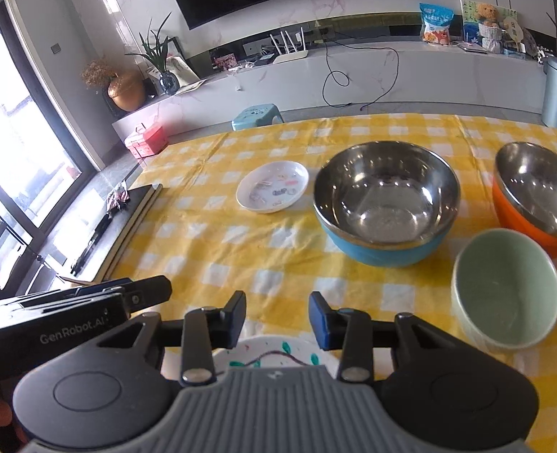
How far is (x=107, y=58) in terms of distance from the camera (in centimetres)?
165.1

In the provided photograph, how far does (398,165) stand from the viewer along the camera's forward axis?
236mm

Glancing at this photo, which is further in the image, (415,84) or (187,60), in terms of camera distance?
(187,60)

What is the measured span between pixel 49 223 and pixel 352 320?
2622 millimetres

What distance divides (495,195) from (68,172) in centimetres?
291.9

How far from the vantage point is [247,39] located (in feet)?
4.729

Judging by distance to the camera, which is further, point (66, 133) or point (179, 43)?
point (66, 133)

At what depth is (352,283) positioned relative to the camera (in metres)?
0.235

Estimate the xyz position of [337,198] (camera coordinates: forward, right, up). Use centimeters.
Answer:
(24.2, 5.4, 2.6)

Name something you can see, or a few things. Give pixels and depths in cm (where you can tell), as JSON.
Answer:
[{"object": "orange steel-lined bowl", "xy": [534, 194]}, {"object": "blue steel-lined bowl", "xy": [386, 203], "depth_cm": 24.1}, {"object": "pale green bowl", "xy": [505, 287], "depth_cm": 16.3}]

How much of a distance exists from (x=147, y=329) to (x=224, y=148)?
0.465m

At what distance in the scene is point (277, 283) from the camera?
25.9 cm

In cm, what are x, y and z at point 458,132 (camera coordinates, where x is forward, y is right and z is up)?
(33.5, 28.2, 14.9)

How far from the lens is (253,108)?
1314 mm

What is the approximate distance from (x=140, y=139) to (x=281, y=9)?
1278 millimetres

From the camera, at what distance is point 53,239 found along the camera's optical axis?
5.295 ft

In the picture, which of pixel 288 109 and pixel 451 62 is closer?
pixel 451 62

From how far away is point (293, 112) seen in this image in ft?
4.814
